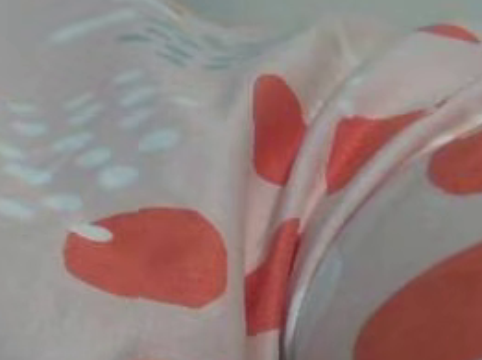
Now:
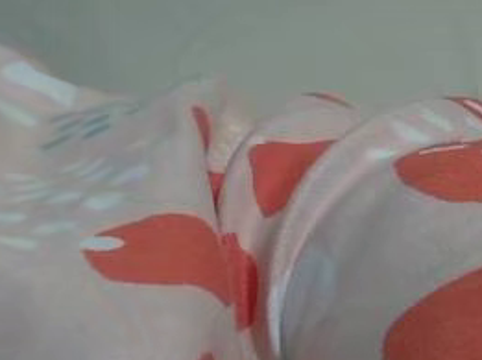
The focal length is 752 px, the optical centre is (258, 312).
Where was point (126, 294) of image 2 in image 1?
moved
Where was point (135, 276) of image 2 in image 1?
moved
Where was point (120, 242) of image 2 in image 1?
moved
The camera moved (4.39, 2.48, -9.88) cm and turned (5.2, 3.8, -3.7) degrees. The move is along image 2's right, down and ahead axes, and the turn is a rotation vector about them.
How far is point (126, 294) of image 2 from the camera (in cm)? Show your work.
In image 1: it moved, so can't triangulate
Estimated depth ≈ 9.5 cm
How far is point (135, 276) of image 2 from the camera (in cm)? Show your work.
In image 1: it moved, so can't triangulate
Estimated depth ≈ 9.9 cm
